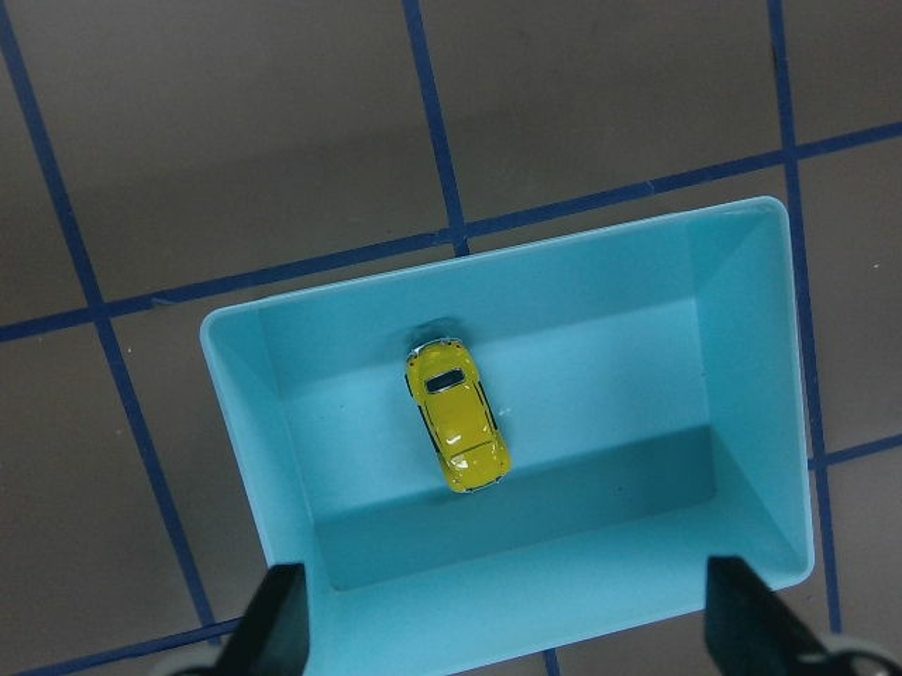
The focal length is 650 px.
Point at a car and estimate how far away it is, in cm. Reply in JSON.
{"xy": [446, 390], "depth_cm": 42.3}
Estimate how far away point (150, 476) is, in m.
0.448
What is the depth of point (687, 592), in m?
0.414
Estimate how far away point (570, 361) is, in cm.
46.4
